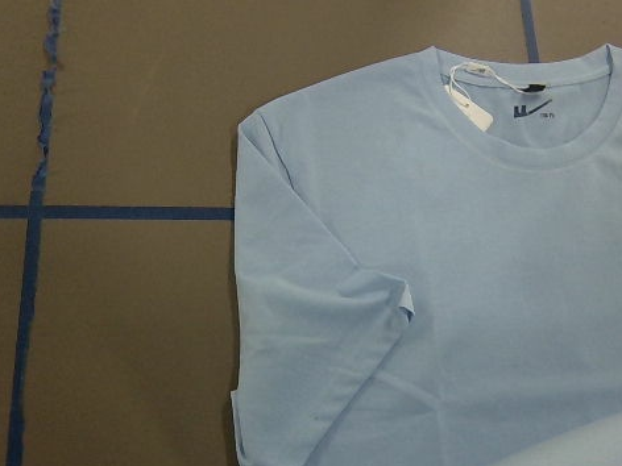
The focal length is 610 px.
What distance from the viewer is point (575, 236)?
0.487 meters

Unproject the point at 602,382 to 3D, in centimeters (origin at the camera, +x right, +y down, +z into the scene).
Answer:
(22.1, 11.3, 45.2)

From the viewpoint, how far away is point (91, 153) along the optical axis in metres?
0.468

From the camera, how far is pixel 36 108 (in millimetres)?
474

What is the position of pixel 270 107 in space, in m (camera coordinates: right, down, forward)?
(-0.031, -0.099, 0.491)

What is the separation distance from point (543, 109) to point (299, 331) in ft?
0.924

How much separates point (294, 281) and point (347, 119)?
0.462 ft

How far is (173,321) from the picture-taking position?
0.435m

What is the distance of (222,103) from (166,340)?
0.190 metres

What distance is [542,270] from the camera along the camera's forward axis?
1.558ft

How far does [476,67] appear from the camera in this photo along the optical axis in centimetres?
52.5

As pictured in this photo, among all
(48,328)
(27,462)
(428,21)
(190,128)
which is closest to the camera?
(27,462)

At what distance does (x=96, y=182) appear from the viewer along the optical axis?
461 millimetres

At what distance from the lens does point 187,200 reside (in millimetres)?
464

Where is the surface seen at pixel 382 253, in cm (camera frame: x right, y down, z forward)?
(5.5, 1.6, 46.4)

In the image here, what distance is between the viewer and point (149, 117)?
1.579 ft

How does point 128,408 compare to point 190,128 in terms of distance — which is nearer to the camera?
point 128,408

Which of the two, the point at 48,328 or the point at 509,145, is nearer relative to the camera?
the point at 48,328

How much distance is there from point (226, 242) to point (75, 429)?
0.163m

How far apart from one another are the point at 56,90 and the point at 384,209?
26.7 centimetres

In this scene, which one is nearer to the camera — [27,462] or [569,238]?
[27,462]

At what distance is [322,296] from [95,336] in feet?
0.528

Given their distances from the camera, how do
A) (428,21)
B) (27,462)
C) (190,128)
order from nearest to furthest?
(27,462) → (190,128) → (428,21)
